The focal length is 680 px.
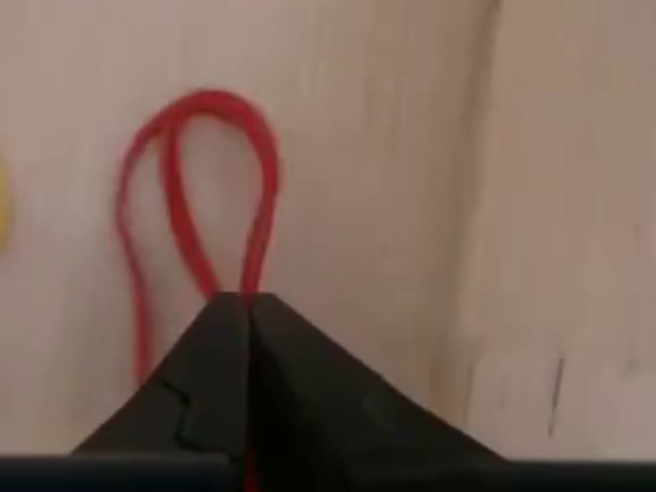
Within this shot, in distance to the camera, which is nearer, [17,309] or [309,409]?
[309,409]

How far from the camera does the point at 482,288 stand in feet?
0.430

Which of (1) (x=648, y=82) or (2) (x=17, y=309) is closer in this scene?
(2) (x=17, y=309)

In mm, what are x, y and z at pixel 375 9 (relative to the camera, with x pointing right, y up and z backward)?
(9, 45, -129)

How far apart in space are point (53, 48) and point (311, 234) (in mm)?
58

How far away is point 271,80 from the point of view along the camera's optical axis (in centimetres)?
12.3

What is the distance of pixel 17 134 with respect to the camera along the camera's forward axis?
4.37 inches

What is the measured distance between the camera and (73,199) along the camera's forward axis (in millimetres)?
113

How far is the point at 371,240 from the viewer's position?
0.126 meters

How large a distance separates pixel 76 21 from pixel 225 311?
62 mm

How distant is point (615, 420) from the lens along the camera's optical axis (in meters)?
0.136

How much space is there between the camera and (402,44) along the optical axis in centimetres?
13.0

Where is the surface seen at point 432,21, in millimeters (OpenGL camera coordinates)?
(19, 43, -132)

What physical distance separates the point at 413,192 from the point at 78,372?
0.223ft

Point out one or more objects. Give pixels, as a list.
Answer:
- small red rubber band (184, 226)

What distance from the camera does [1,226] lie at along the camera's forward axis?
0.109 metres

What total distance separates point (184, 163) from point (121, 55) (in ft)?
0.075

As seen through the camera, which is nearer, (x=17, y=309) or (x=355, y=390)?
(x=355, y=390)
